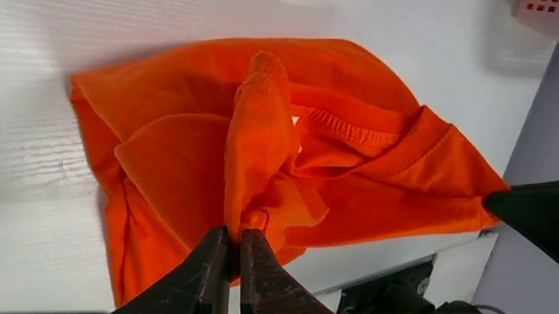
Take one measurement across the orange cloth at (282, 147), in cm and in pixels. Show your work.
True size: about 24.0 cm
Edge pixels: (102, 185), (436, 116)
Size in pixels = sqrt((436 - 102)^2 + (185 - 116)^2) = 341 px
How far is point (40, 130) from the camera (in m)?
0.29
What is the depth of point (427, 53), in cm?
48.6
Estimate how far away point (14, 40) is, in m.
0.26
